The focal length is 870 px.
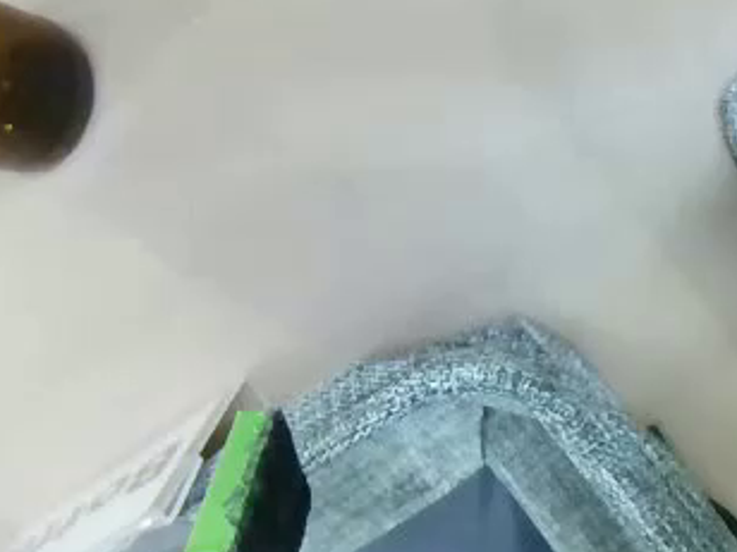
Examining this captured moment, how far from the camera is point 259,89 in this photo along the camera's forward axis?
10.49 inches

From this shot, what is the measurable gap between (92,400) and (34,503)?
0.165ft

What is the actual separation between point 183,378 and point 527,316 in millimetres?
112

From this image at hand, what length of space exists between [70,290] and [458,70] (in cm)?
15.1

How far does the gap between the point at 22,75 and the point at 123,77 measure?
0.133 ft

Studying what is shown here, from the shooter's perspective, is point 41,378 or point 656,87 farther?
point 41,378

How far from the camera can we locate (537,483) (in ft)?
0.777

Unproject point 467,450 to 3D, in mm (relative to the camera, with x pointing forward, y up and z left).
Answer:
(246, -51, -28)

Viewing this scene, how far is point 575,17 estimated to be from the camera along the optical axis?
0.238 meters

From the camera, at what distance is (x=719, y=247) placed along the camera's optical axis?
0.228 meters

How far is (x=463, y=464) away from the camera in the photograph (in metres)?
0.247

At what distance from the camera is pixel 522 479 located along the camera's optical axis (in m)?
0.239

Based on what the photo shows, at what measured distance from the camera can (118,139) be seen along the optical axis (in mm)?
282

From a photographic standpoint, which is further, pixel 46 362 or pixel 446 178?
pixel 46 362

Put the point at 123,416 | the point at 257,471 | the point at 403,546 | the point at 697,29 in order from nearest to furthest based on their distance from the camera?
the point at 257,471, the point at 697,29, the point at 403,546, the point at 123,416

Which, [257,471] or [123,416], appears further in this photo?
[123,416]

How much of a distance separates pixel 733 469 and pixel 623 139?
0.101 meters

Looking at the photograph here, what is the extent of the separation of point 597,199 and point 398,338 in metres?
0.071

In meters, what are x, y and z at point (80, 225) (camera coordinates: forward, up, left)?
(0.287, 0.015, 0.099)

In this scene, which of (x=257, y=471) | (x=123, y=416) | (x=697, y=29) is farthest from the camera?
(x=123, y=416)

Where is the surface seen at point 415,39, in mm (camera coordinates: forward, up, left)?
(252, 71, -13)

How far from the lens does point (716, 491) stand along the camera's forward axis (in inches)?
9.05

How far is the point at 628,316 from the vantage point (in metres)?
0.237
